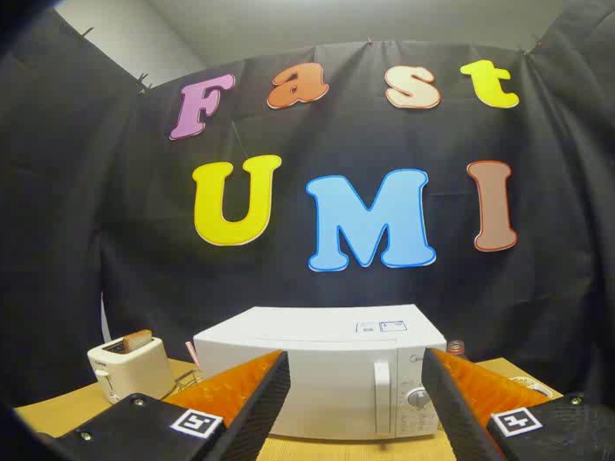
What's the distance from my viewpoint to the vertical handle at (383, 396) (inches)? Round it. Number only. 13
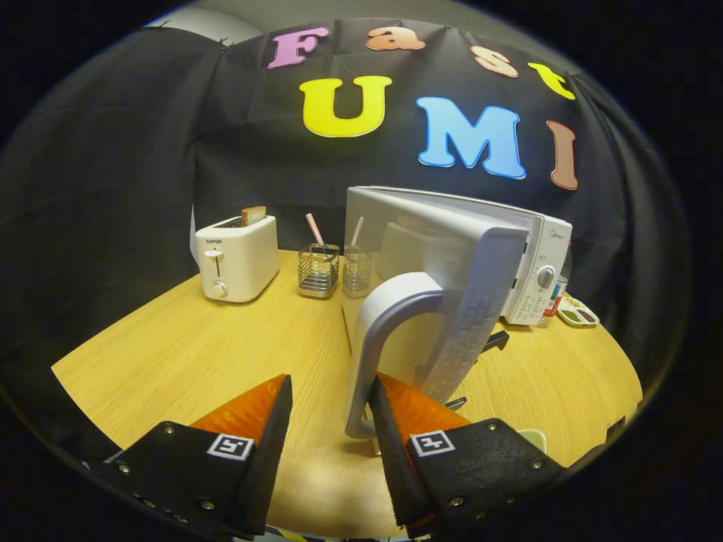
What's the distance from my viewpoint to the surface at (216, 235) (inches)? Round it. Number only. 15
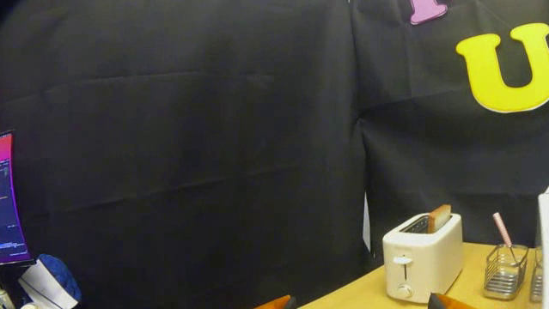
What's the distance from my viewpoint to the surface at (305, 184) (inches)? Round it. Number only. 36
